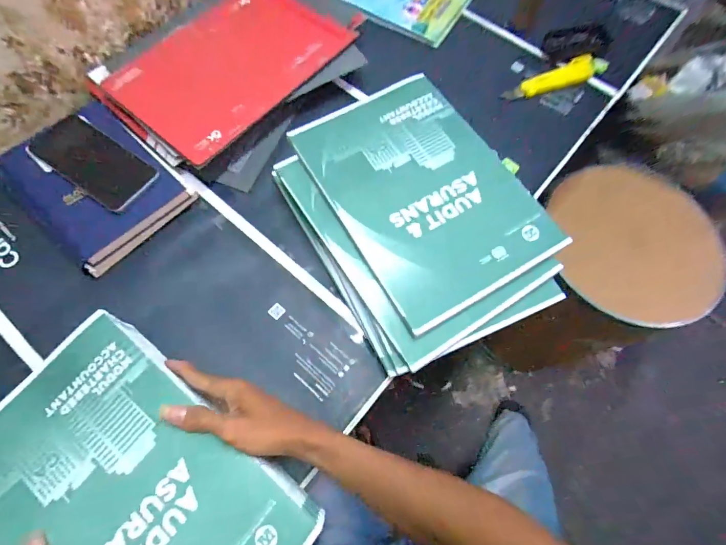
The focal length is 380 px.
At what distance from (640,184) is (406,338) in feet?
2.942

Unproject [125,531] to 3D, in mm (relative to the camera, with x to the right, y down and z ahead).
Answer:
(-208, 227, 333)

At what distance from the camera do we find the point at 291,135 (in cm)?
50.4

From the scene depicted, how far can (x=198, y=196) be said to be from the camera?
0.534m

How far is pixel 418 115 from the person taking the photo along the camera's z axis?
1.684ft

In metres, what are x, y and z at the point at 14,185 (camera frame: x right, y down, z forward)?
(-0.473, -0.118, 0.516)

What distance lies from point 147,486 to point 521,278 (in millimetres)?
430

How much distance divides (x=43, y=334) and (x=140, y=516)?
10.28 inches

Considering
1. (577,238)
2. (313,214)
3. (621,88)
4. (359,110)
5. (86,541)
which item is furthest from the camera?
(577,238)

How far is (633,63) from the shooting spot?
64.1 cm

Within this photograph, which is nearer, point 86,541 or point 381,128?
point 86,541

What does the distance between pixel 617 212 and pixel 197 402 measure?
112.6 cm

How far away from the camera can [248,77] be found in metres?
0.569

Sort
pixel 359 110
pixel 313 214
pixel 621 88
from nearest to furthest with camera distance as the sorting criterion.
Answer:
pixel 313 214 < pixel 359 110 < pixel 621 88

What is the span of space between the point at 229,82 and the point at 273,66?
0.070 meters

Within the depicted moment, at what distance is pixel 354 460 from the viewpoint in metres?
0.345

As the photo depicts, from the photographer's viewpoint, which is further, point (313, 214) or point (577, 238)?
point (577, 238)

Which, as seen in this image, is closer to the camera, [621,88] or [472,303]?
[472,303]

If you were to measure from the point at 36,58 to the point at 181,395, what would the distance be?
0.502 m

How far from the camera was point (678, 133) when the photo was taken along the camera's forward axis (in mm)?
820

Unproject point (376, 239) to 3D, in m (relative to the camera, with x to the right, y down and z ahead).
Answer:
(0.016, -0.038, 0.448)

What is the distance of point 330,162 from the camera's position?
0.489 m

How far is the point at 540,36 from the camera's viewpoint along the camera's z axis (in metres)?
0.656
